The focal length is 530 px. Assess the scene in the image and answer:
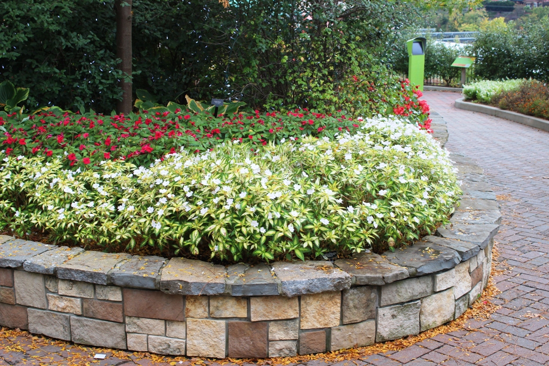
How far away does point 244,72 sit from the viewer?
19.9 ft

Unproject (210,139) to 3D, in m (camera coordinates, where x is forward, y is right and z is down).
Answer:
(4.30, -0.52, -0.35)

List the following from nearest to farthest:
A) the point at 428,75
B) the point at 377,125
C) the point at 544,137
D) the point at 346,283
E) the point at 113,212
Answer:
1. the point at 346,283
2. the point at 113,212
3. the point at 377,125
4. the point at 544,137
5. the point at 428,75

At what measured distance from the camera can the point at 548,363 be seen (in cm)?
278

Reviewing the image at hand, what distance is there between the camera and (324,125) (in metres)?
4.80

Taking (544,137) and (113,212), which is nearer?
(113,212)

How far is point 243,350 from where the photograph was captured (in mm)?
2885

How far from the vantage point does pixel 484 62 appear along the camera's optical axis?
1680cm

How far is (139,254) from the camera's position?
3.30m

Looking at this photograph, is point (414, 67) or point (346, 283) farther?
point (414, 67)

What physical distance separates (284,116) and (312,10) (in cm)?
152

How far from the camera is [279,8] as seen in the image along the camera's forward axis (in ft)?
19.6

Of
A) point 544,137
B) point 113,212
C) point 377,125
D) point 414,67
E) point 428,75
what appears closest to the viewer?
point 113,212

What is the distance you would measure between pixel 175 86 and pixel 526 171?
4.82 m

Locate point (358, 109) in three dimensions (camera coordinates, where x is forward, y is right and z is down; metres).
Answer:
(6.05, 0.96, -0.84)

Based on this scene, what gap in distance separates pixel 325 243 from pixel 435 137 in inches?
174

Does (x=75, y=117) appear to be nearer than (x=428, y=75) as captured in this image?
Yes

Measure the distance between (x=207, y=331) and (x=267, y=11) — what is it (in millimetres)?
4223

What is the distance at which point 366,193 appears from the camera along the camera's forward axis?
11.5 ft

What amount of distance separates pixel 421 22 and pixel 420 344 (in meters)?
5.91

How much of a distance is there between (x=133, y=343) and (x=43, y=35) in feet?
13.9

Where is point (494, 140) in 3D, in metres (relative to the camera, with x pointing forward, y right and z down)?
(9.27, 3.88, -0.75)

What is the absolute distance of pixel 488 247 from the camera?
3672mm
